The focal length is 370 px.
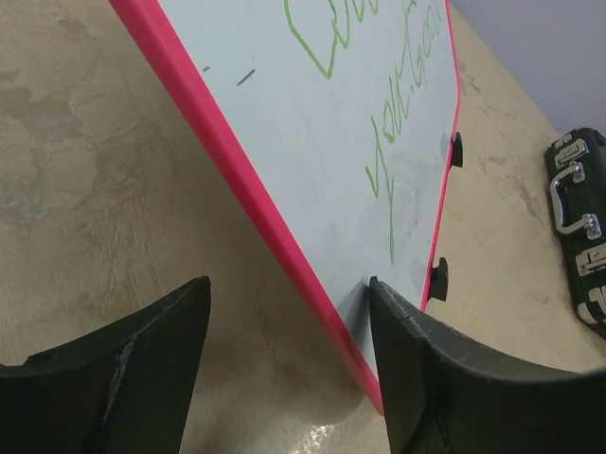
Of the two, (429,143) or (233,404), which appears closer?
(233,404)

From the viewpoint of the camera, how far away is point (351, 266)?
0.140 m

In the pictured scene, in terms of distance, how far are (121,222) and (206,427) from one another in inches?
4.06

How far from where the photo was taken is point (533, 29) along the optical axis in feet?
2.081

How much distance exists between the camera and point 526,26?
25.14 inches

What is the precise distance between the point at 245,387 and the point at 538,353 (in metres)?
0.264

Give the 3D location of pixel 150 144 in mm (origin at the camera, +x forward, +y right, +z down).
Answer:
(208, -90, -49)

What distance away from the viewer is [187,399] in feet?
0.392

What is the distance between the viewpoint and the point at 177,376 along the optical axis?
0.360 ft

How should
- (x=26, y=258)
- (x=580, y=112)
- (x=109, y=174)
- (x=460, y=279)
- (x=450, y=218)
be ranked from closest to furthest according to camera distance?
(x=26, y=258) → (x=109, y=174) → (x=460, y=279) → (x=450, y=218) → (x=580, y=112)

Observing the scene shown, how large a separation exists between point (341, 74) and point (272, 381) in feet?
0.472

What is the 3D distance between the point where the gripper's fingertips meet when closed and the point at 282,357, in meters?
0.060

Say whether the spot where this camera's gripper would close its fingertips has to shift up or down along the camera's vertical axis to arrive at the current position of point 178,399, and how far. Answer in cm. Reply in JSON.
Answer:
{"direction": "down", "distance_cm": 2.7}

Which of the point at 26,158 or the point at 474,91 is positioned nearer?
the point at 26,158

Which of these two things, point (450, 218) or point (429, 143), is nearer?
point (429, 143)

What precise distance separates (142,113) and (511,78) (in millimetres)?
647

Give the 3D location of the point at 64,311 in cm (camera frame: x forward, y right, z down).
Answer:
(15.1, -10.1, 3.4)

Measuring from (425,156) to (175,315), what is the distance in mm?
195

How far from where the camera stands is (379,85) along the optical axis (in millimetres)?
172

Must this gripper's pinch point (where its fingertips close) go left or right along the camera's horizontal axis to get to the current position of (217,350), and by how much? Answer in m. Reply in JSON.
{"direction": "left", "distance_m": 0.036}

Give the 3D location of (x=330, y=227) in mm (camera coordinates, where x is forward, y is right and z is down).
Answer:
(126, 7, -1)

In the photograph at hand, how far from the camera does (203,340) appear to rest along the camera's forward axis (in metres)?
0.136

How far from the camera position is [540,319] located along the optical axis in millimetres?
336

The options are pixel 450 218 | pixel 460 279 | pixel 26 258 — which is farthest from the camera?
pixel 450 218

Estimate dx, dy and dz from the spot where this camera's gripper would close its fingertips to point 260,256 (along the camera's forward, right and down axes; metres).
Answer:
(0.063, -0.019, -0.009)

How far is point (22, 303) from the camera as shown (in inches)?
5.71
